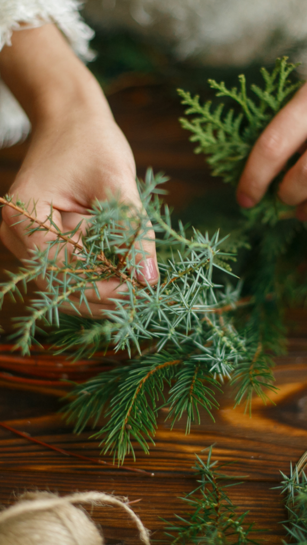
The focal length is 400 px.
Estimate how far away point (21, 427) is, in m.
0.23
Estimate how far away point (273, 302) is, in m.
0.29
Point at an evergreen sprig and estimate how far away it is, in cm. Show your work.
Pixel: (236, 124)
Edge pixels: (195, 153), (297, 64)
Apparent span = sqrt((297 - 195)**2 + (153 - 64)**2) = 135 px
Actual span ~ 8.5 cm
Distance from the camera = focal length * actual span / apparent span = 400 * 8.5 / 135 = 25.2 cm
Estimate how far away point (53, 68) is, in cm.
25.7
